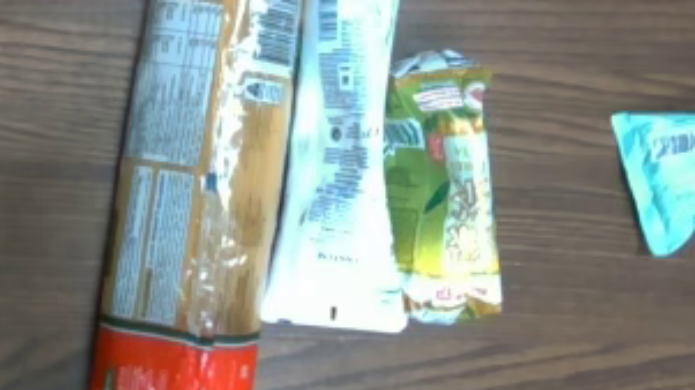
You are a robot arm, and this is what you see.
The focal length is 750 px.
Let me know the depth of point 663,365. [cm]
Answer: approx. 47.8 cm
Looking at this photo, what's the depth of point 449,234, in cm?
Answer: approx. 38.1 cm
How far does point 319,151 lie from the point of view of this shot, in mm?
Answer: approx. 380 mm
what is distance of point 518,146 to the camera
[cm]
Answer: approx. 44.5 cm
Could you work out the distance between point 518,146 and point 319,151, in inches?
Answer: approx. 5.1 in
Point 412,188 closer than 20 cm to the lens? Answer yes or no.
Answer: no
